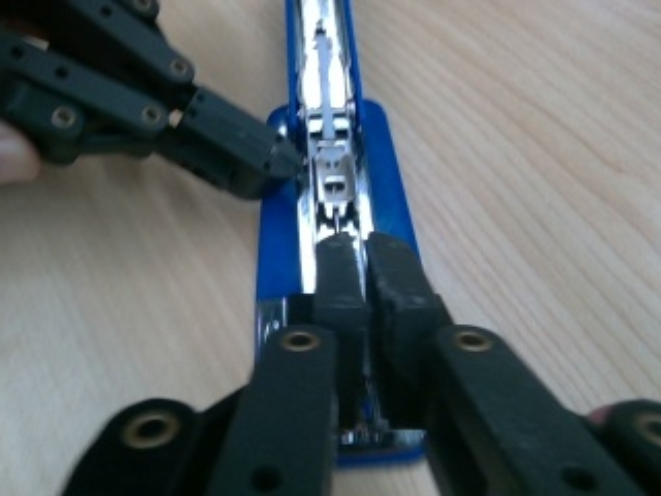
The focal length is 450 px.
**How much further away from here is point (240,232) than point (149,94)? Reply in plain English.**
By about 3.2 cm.

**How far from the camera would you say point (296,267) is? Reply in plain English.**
It's 14.6 cm away.

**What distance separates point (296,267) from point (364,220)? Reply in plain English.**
Looks like 2.9 cm.

